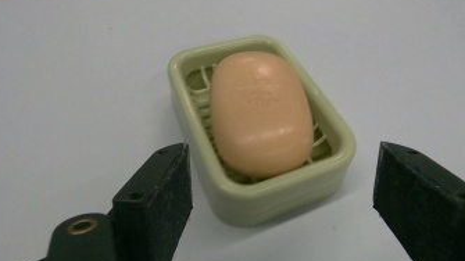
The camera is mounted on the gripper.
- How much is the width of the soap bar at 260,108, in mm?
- It's about 54mm across.
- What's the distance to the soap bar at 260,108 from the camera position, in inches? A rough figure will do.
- Approximately 6in.
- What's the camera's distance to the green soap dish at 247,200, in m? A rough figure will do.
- About 0.15m from the camera.
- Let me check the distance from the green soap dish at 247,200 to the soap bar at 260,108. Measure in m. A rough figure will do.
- Around 0.05m.
